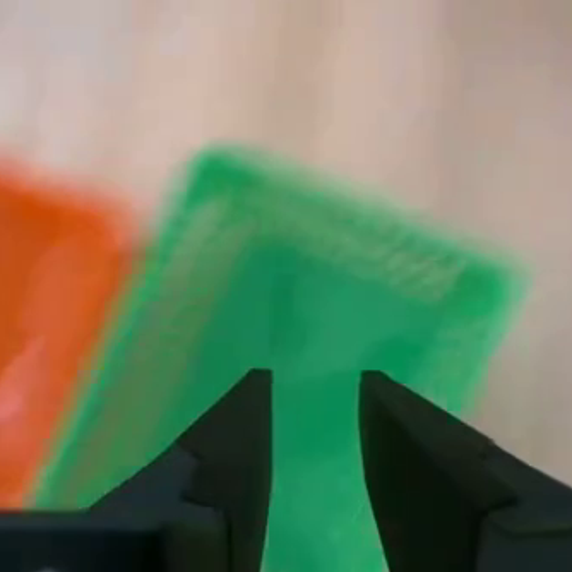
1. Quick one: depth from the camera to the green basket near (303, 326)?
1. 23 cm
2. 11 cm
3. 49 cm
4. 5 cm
1.
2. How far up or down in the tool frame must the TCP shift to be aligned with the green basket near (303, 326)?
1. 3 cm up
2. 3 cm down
2.
